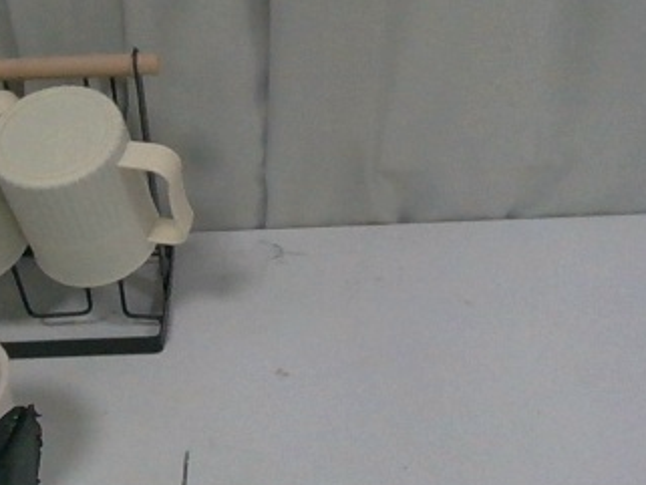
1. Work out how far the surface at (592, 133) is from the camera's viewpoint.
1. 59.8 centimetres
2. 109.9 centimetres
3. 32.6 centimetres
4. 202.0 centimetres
1
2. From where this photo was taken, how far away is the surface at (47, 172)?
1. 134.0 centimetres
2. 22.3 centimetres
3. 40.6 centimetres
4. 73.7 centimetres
3
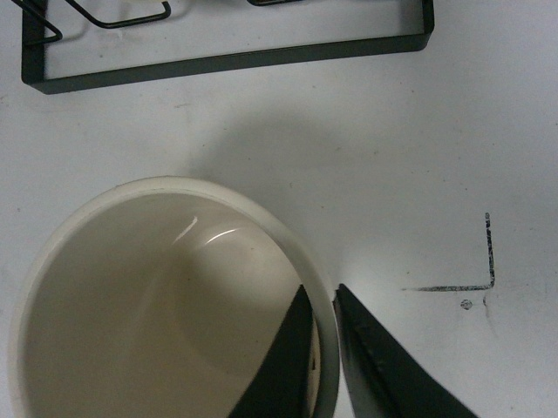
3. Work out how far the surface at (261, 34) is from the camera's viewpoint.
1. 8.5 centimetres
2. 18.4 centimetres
2
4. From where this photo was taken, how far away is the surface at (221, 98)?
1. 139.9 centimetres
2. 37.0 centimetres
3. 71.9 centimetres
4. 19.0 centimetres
4
